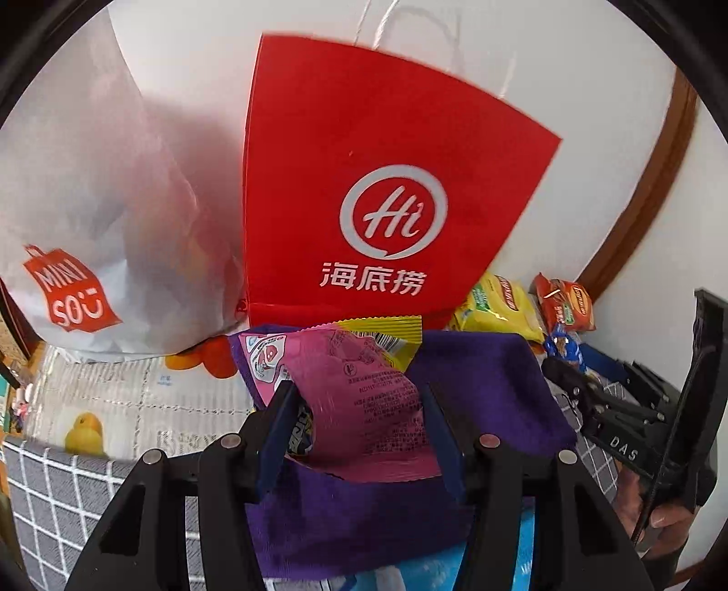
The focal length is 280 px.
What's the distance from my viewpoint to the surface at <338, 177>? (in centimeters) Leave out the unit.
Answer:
17.0
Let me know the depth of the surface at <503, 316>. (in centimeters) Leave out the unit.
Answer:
34.8
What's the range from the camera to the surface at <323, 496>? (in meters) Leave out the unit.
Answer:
0.187
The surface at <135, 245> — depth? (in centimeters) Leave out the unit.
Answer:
13.1
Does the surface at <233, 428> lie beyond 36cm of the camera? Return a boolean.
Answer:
False
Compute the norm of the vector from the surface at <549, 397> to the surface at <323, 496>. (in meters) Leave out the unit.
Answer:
0.281
